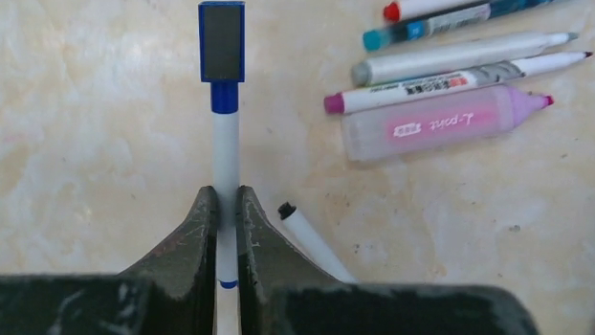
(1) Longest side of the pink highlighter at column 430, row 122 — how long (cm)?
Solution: 10.3 cm
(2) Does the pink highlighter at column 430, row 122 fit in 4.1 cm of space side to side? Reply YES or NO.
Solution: YES
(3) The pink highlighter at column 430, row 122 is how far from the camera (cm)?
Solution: 19.3 cm
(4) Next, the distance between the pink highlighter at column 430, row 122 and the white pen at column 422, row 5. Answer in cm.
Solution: 5.6 cm
